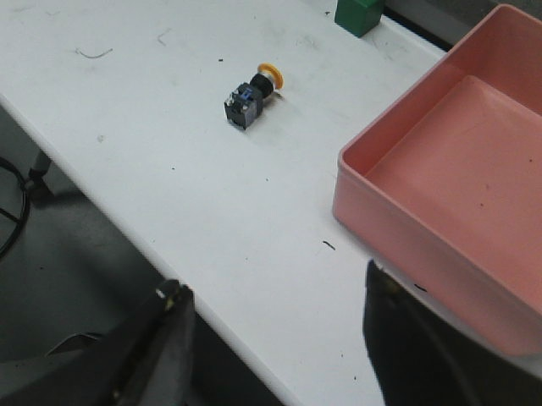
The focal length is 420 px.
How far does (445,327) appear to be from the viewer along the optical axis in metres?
0.083

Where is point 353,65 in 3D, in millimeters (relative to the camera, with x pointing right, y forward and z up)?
(116, 569, 173)

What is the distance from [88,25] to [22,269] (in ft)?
2.673

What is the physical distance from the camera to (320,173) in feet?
1.573

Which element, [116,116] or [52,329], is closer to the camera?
[116,116]

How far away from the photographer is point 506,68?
52.0 centimetres

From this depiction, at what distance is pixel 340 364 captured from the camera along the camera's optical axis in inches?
14.83

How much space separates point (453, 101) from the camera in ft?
1.758

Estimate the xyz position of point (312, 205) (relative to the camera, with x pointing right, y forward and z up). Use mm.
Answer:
(48, 458, -13)

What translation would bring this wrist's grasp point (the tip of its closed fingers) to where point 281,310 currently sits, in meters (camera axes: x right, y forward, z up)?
(0.009, 0.282, -0.080)

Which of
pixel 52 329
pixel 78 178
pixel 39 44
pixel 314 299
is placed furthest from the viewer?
pixel 52 329

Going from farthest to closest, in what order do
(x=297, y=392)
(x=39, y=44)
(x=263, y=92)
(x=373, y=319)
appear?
(x=39, y=44)
(x=263, y=92)
(x=297, y=392)
(x=373, y=319)

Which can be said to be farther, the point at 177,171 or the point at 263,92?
the point at 263,92

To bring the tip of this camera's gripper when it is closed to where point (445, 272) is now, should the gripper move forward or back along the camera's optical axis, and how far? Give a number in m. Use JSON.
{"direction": "forward", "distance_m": 0.244}

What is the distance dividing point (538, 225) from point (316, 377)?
0.955 feet

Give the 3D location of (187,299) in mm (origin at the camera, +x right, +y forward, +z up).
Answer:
(-21, 109, -28)

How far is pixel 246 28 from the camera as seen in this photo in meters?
0.596

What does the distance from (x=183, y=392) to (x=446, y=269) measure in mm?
305

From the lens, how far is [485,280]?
0.327 m

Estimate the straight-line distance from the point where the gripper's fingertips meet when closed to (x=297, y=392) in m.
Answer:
0.285

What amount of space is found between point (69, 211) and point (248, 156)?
3.040 feet

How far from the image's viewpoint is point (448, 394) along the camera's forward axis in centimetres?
6.4

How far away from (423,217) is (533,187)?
0.463 ft

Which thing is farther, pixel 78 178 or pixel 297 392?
pixel 78 178

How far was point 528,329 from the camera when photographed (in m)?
0.330

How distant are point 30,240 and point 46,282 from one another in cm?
14.3

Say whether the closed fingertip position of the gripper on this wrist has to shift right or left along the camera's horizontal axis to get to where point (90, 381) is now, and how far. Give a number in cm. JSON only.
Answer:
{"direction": "left", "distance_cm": 3.2}
